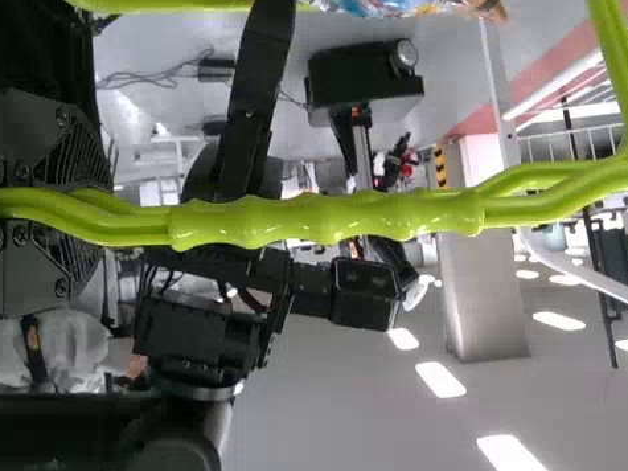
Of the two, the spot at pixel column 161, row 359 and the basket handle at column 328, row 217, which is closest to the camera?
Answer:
basket handle at column 328, row 217
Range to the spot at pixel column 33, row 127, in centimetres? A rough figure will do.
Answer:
15
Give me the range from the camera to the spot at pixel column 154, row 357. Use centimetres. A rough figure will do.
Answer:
36
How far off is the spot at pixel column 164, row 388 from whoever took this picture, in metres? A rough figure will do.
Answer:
0.37
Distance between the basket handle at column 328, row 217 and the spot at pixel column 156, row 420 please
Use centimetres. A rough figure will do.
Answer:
26
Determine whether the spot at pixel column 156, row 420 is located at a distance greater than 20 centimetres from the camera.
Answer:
yes
